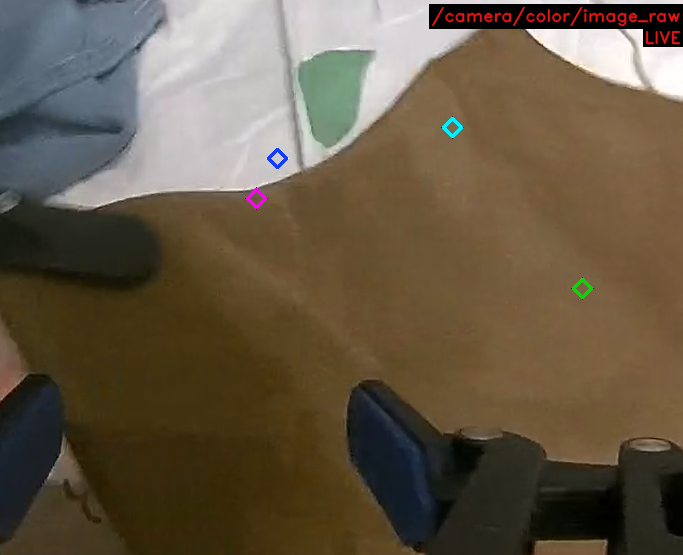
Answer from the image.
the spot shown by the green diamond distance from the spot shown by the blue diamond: 165 millimetres
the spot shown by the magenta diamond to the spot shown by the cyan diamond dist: 97 millimetres
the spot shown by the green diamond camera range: 307 millimetres
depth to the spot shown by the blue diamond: 383 millimetres
